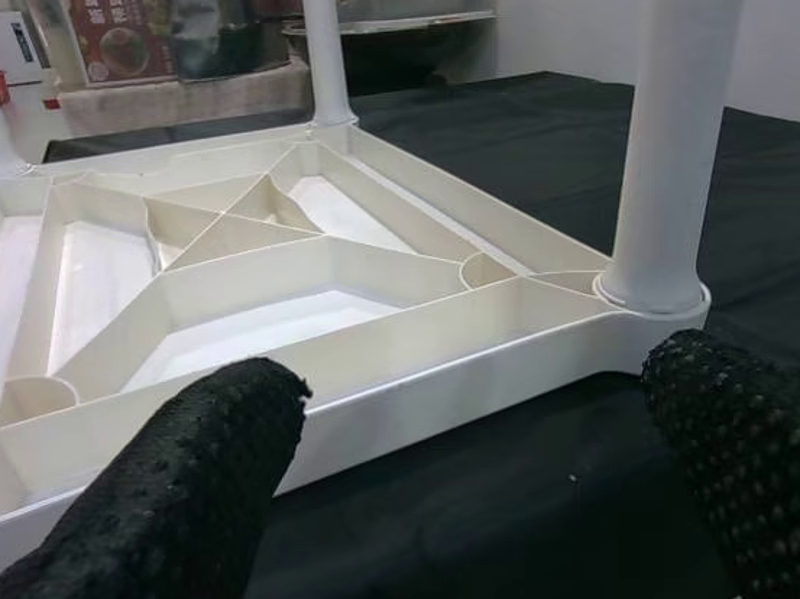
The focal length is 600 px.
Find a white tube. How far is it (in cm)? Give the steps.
Location: (690, 34)
Edge pixels: (629, 135), (715, 147)
Size in the image = √((715 − 629)² + (147 − 135)²) = 87 px
Real size ≈ 3.7 cm
Depth = focal length × real size ÷ size in the image = 600 × 3.7 ÷ 87 = 25.5 cm
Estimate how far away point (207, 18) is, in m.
1.267
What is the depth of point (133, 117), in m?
1.268
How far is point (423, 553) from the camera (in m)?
0.205
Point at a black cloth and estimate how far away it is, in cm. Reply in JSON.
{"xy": [456, 551], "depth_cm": 20.5}
